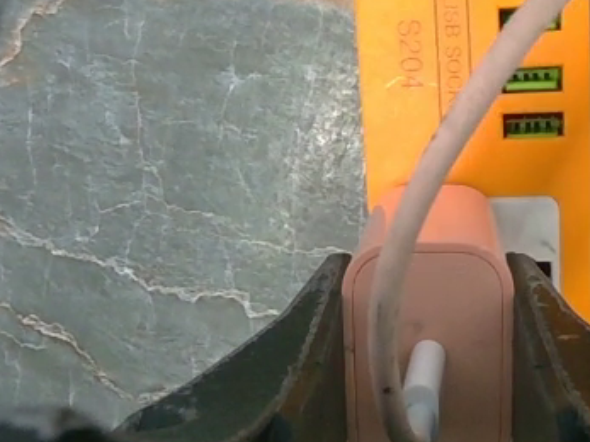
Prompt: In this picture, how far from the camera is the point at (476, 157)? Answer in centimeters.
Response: 15.0 centimeters.

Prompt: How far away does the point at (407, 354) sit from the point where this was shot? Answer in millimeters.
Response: 121 millimeters.

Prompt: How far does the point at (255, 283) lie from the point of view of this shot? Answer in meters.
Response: 0.205 meters.

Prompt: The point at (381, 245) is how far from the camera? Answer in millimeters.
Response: 121 millimeters.

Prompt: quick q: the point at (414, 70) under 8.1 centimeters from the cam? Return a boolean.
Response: False

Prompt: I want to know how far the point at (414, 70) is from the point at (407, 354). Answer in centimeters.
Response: 6.1 centimeters.

